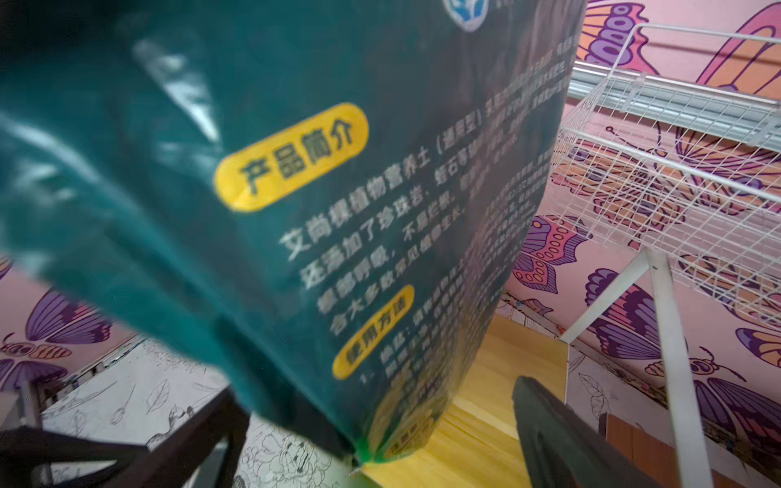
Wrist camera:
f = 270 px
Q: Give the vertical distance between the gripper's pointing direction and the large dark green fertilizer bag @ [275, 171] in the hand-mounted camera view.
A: Roughly 7.6 centimetres up.
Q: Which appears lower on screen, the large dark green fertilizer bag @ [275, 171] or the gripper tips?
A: In the shot, the gripper tips appear lower than the large dark green fertilizer bag @ [275, 171].
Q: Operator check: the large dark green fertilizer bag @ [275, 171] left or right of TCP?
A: The answer is left.
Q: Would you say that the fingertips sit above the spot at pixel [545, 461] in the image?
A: Yes.
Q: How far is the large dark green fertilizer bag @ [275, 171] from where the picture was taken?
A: I'd say 4.9 centimetres.
